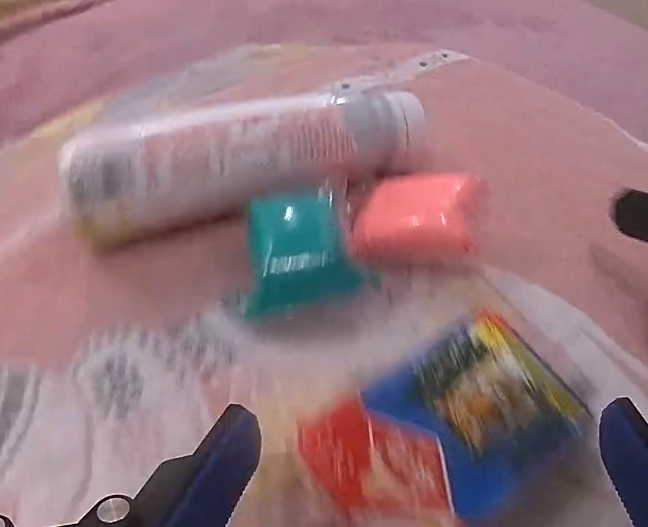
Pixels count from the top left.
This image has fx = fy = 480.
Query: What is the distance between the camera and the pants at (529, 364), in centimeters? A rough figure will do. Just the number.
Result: not in this picture
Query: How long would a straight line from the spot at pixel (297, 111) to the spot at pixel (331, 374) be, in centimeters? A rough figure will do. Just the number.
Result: 11
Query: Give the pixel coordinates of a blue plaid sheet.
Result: can't see any blue plaid sheet
